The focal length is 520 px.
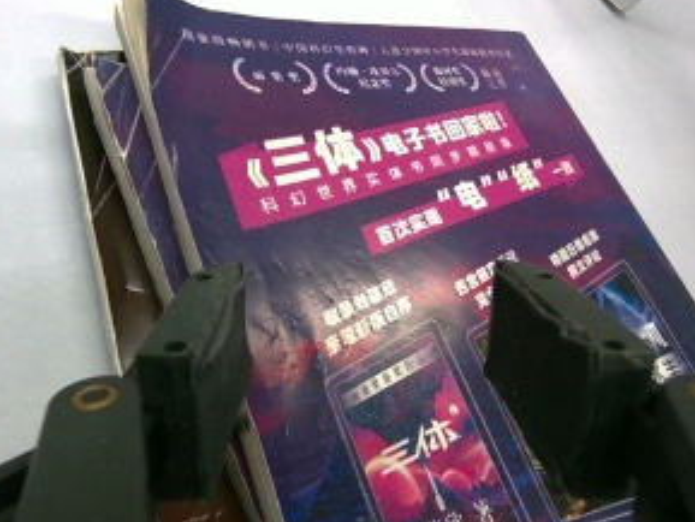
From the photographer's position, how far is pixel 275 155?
0.156 m

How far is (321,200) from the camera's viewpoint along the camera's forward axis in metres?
0.156

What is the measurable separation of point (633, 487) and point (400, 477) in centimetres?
6.2

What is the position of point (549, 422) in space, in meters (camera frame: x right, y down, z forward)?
(0.032, 0.026, 0.084)

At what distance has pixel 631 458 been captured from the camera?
0.243 ft

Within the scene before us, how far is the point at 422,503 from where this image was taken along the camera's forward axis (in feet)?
0.417

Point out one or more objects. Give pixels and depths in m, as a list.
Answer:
- purple top cover (395, 251): 0.160 m

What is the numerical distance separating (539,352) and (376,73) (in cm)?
14.0

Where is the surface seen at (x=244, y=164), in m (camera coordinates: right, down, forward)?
(-0.030, -0.028, 0.149)

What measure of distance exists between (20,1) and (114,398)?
0.168 m

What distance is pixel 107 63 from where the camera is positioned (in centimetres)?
14.9

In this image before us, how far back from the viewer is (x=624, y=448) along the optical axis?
2.97 inches

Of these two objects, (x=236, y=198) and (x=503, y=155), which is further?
(x=503, y=155)

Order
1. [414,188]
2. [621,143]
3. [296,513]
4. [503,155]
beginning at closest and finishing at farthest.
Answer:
1. [296,513]
2. [414,188]
3. [503,155]
4. [621,143]

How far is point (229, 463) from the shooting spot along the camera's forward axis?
0.411 ft

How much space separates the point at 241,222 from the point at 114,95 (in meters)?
0.053

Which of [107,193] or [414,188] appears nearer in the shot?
[107,193]

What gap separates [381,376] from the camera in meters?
0.138
